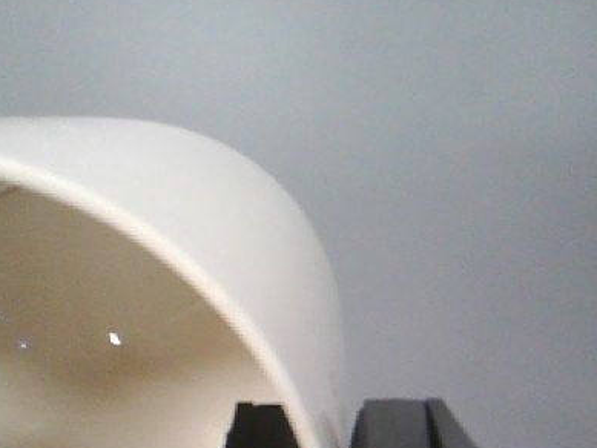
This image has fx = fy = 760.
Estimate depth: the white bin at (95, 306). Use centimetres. 17.8 centimetres
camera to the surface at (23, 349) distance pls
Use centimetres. 18.5 centimetres
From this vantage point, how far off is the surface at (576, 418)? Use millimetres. 1069 millimetres
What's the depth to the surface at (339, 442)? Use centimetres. 10.1 centimetres
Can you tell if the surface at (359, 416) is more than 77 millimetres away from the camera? Yes
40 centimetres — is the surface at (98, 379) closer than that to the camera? Yes
